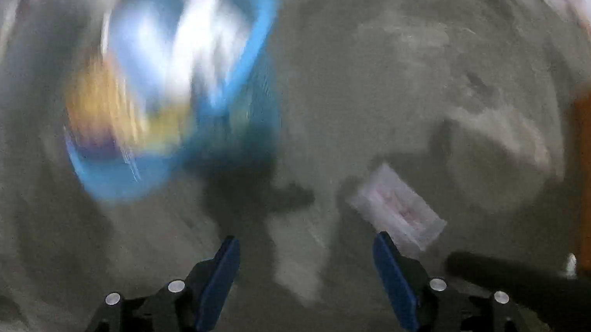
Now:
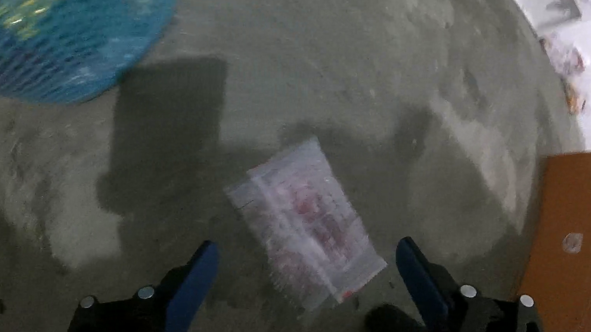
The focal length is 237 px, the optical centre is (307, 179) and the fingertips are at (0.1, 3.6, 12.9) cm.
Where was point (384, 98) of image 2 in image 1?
[416, 124]
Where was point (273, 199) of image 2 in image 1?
[373, 199]
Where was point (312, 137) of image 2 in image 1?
[383, 162]
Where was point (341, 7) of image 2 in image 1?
[371, 74]
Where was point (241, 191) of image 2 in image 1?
[356, 199]
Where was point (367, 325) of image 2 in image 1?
[448, 267]
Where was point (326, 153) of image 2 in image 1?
[394, 168]
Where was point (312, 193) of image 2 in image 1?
[392, 191]
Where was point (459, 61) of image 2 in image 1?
[460, 70]
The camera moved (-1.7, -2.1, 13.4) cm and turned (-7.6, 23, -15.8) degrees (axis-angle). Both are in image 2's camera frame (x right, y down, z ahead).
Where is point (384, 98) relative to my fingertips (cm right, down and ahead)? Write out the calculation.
Same point in image 1: (416, 124)
Lens distortion: too large to triangulate
Depth: about 17.1 cm
Right of the camera: about 6.0 cm
Down from the camera: about -6.4 cm
Offset = (right, down, depth) - fingertips = (6.0, -6.4, 17.1) - (0.1, 3.6, 12.9) = (5.9, -10.0, 4.2) cm
Between the fingers? no
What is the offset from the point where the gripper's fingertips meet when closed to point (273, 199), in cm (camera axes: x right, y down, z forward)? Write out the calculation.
Same point in image 1: (373, 199)
Lens distortion: small
Without the rotation = (373, 199) rotated by (7.6, -23, 15.8) degrees = (274, 171)
Disparity in y = 171 - 199 = -28 px
Pixels from centre = 171 - 179 = -8 px
Depth = (focal length * move down - pixels from centre * move ahead) / disparity = (237 * (-2.1) - (-8) * 13.4) / (-28) = (-497.7 - (-107.2)) / (-28) = -390.5 / (-28) = 13.9 cm
Right of the camera = (x - centre x) * depth / focal length = (273 - 307) * 13.9 / 237 = -2.0 cm
Down from the camera = (y - centre y) * depth / focal length = (199 - 179) * 13.9 / 237 = 1.2 cm
Offset = (right, down, depth) - fingertips = (-2.0, 1.2, 13.9) - (0.1, 3.6, 12.9) = (-2.1, -2.4, 1.0) cm
Between the fingers? no
